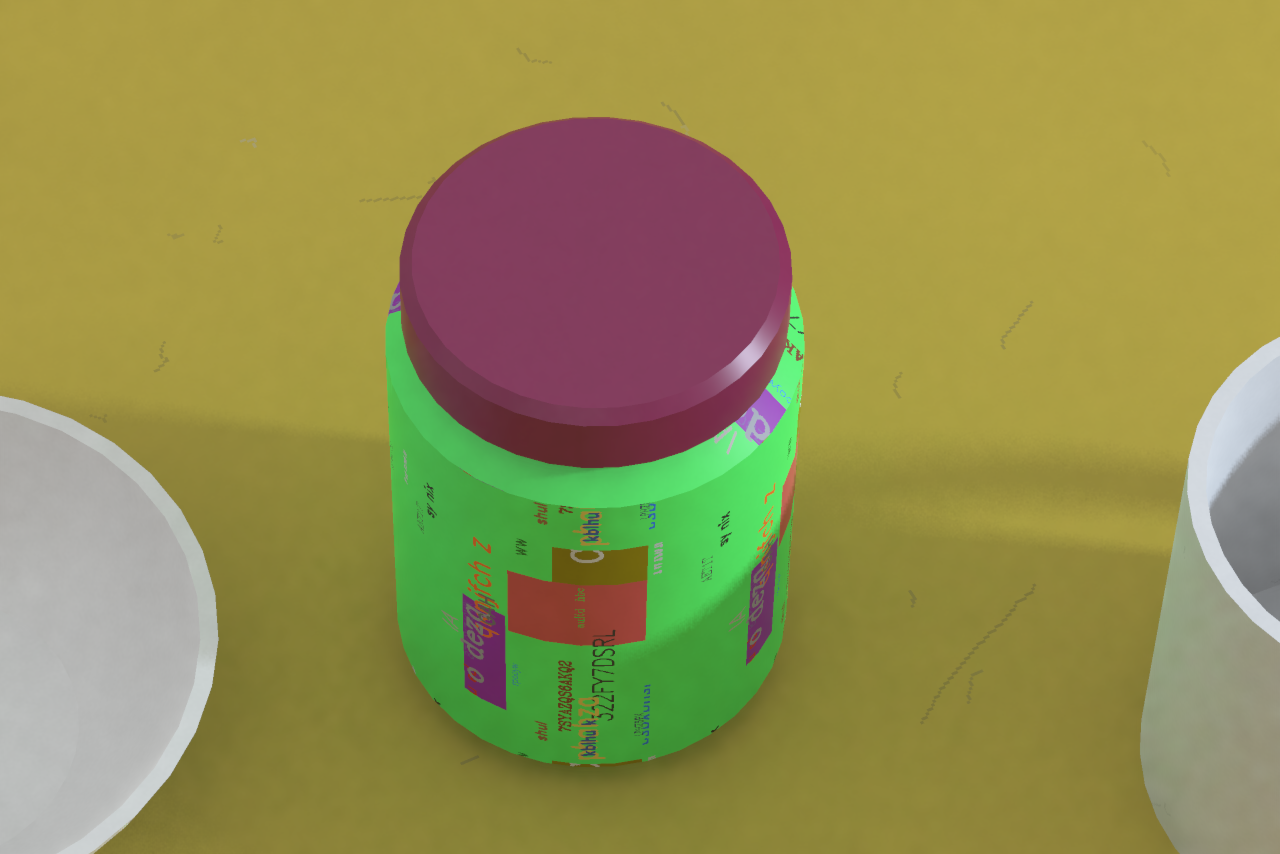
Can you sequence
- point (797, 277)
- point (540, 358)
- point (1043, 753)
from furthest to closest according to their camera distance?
1. point (797, 277)
2. point (1043, 753)
3. point (540, 358)

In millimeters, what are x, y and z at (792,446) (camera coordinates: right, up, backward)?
(25, -3, -789)

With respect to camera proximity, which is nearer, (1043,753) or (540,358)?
(540,358)

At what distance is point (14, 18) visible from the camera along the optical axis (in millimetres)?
927

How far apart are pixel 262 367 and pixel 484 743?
90 millimetres

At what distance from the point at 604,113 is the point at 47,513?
143 millimetres

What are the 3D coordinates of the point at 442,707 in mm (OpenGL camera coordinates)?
(-34, -48, -829)

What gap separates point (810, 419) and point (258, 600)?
10.5cm

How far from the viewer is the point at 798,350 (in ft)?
2.557

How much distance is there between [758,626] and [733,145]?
12.9 centimetres

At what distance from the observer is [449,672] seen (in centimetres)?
81.7

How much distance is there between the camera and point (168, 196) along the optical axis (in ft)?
2.960

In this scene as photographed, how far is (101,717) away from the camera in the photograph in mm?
826

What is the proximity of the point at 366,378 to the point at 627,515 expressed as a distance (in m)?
0.126

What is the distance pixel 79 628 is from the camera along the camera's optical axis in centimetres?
83.6

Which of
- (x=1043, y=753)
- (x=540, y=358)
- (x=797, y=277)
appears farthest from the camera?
(x=797, y=277)

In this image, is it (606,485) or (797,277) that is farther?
(797,277)

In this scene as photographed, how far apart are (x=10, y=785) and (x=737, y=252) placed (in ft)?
0.524

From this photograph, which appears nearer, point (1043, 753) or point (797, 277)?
point (1043, 753)

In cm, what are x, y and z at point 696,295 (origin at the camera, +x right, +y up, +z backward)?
(0.9, 2.1, -76.2)

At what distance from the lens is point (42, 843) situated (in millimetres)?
809

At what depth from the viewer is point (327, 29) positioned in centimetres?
92.7

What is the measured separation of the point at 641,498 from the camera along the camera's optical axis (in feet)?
2.500
